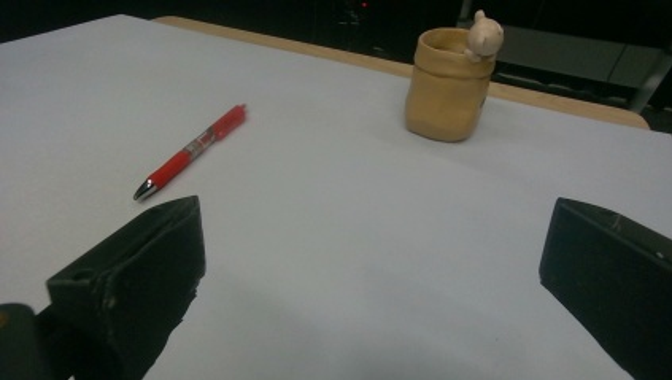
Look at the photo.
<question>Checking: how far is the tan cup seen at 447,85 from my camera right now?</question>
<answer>11.3 in.</answer>
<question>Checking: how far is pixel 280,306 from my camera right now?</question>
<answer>7.4 in.</answer>
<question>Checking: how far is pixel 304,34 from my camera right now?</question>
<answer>62.5 in.</answer>
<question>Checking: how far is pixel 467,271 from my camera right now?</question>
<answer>8.3 in.</answer>
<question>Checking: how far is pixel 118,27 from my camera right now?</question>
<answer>21.7 in.</answer>
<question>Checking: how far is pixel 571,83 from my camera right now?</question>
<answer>63.1 in.</answer>
